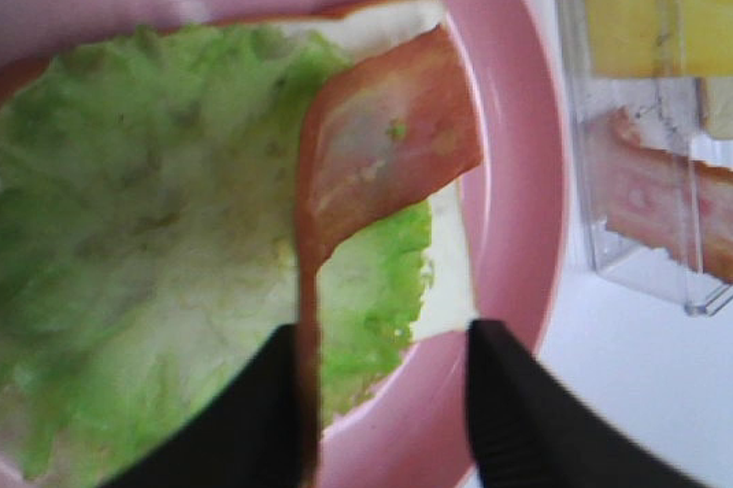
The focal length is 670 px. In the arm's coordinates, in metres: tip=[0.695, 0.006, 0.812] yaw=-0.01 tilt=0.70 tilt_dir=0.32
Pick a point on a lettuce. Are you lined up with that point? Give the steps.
Lettuce: pixel (123, 262)
Where the gripper would land if lowered vertically: (248, 299)
Gap right in the image ≈ -0.029 m
Gap up in the image ≈ 0.014 m
Image right, in the arm's axes = (cos(yaw), sin(yaw)) = (cos(-0.01), sin(-0.01)) = (1.000, -0.010)
Image up, in the arm's axes = (-sin(yaw), cos(yaw)) = (0.010, 1.000)
Move = gap right × image right + gap up × image up = -0.029 × (1.000, -0.010) + 0.014 × (0.010, 1.000) = (-0.029, 0.014) m
Target = tip + move = (0.695, 0.006) + (-0.029, 0.014) = (0.666, 0.020) m
Length of the move = √((-0.029)² + 0.014²) = 0.032 m
Lined up (within 0.02 m)? 0.032 ≥ 0.02, so no
